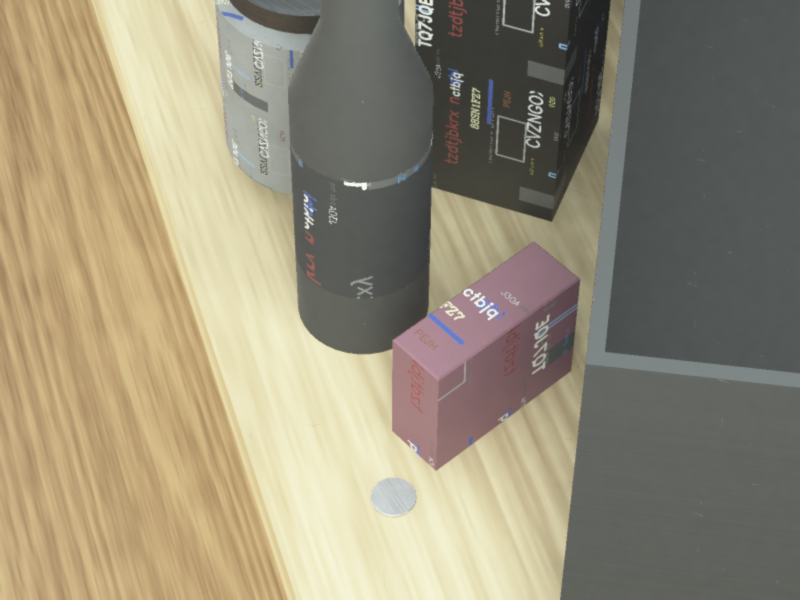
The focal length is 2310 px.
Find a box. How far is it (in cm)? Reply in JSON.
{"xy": [483, 355], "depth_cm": 96.3}
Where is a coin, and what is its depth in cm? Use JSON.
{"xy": [393, 497], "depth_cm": 98.9}
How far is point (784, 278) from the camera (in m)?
1.065
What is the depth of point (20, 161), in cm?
201.7
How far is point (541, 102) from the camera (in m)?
1.032
